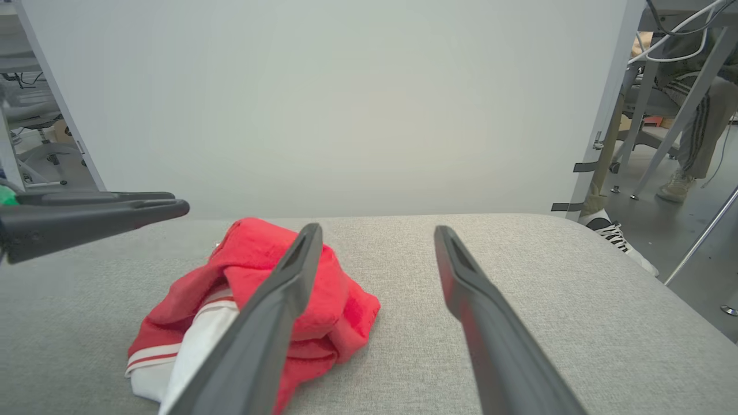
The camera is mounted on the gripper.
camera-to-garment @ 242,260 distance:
7.5 inches
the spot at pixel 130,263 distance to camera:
14.1 inches
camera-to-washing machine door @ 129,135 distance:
not in this picture
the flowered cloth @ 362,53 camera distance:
not in this picture
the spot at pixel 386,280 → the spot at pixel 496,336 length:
10.0 inches
